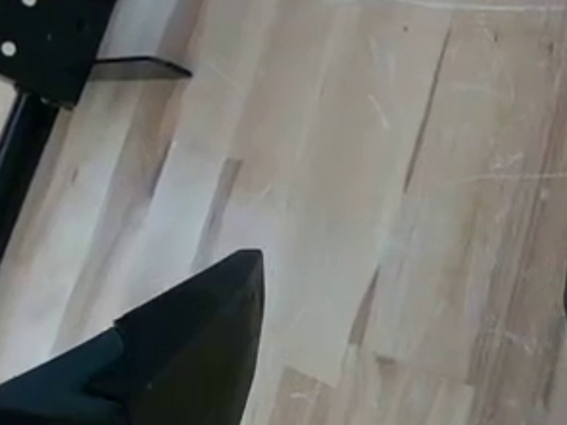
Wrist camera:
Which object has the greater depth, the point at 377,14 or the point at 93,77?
point at 93,77
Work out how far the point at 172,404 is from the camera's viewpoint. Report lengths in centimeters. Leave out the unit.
7.2
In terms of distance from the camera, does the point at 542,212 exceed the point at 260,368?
Nope.
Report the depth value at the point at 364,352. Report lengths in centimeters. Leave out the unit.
18.4
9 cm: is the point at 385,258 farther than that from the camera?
Yep.
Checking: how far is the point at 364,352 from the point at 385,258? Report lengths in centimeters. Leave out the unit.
2.8
